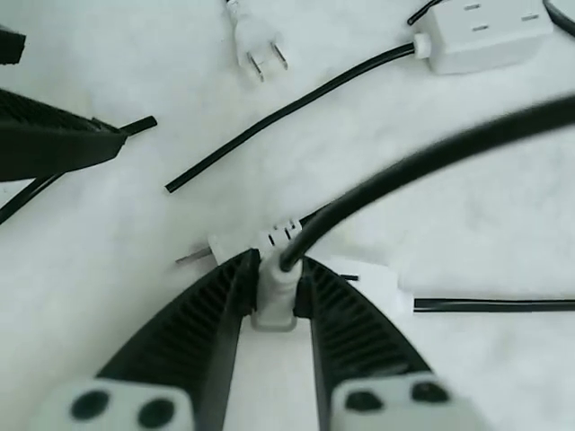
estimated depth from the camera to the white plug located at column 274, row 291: 12.4 cm
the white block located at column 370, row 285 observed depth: 16.0 cm
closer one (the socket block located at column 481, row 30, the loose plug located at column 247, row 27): The socket block
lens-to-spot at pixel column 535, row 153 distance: 18.3 cm
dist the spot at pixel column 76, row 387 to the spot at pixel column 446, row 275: 13.7 cm
